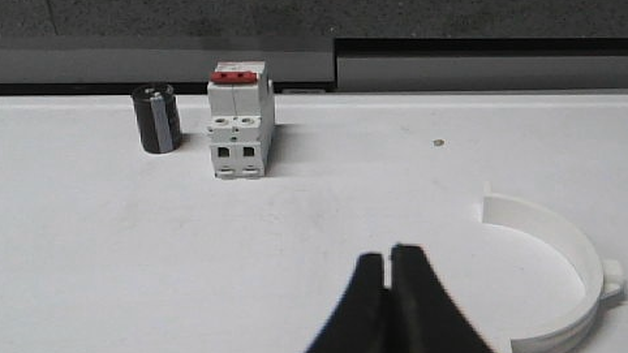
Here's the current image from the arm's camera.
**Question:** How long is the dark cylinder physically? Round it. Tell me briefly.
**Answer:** 5 centimeters, roughly.

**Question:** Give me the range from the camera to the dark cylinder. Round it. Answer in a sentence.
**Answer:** That's 48 centimeters.

